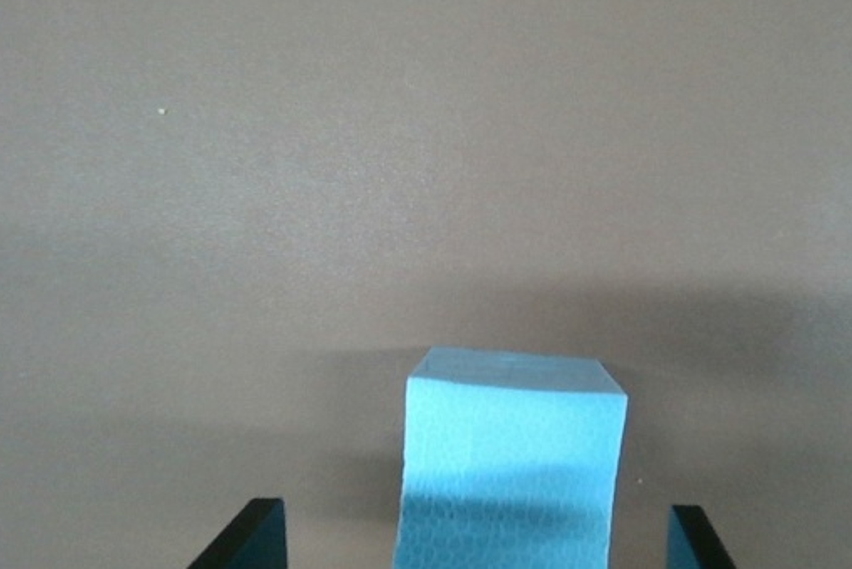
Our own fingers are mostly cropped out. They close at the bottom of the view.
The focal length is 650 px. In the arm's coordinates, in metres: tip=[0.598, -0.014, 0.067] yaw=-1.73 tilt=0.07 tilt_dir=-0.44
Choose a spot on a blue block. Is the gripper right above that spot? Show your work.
Blue block: at (510, 475)
Where the gripper would land: (477, 543)
Gap right in the image ≈ 0.008 m
Gap up in the image ≈ 0.019 m
Image right, in the arm's axes = (cos(yaw), sin(yaw)) = (cos(-1.73), sin(-1.73)) = (-0.159, -0.987)
Image up, in the arm's axes = (-sin(yaw), cos(yaw)) = (0.987, -0.159)
Move = gap right × image right + gap up × image up = 0.008 × (-0.159, -0.987) + 0.019 × (0.987, -0.159) = (0.017, -0.011) m
Goal = tip + move = (0.598, -0.014) + (0.017, -0.011) = (0.615, -0.025) m
Distance to move = √(0.017² + (-0.011)²) = 0.02025 m
Lined up (within 0.02 m)? 0.02025 ≥ 0.02, so no
